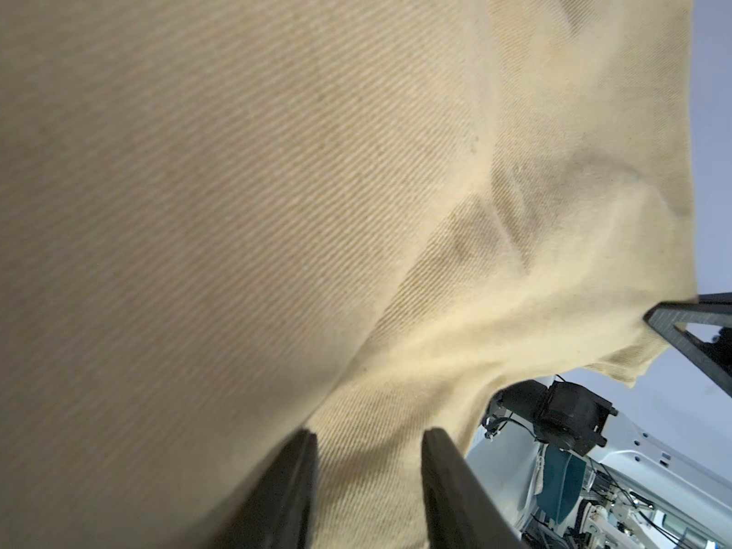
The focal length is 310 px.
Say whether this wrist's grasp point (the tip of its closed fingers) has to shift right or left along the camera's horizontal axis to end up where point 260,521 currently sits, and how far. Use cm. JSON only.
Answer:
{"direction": "left", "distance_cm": 2.1}

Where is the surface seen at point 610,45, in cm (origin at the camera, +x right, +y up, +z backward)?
(11.6, 10.2, -14.7)

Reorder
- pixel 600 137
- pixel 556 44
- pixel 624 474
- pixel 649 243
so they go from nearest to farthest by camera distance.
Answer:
pixel 556 44
pixel 600 137
pixel 649 243
pixel 624 474

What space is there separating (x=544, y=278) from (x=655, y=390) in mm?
733

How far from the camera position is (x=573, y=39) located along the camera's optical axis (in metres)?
0.129

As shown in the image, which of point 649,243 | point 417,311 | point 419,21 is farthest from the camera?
point 649,243

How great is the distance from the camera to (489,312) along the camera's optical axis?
12.5cm

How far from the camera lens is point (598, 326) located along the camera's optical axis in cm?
18.6

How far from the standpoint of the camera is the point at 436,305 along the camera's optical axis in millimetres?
106

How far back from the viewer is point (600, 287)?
0.174m

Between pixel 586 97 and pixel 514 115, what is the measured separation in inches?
2.31

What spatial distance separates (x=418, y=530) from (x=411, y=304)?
0.282 ft

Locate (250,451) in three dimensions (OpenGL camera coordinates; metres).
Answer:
(-0.029, -0.041, -0.077)

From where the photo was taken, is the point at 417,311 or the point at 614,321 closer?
the point at 417,311

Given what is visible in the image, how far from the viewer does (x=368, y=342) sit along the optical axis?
99 mm

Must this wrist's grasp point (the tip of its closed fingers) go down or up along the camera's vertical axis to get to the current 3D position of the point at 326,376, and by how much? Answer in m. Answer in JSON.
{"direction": "up", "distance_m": 0.022}

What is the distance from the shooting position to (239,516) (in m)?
0.066

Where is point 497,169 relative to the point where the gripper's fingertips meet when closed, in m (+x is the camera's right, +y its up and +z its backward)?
(0.051, 0.087, -0.022)

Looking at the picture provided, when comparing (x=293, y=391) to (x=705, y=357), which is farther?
(x=705, y=357)

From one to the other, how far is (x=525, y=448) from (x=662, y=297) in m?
0.688

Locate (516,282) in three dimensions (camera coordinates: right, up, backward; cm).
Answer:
(6.0, -0.3, -12.3)

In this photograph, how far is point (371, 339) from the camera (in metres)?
0.099

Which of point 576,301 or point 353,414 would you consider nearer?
point 353,414

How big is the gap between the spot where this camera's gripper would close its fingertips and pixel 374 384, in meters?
0.019

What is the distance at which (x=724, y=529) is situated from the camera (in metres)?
0.363

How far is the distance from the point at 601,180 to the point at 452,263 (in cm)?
10.6
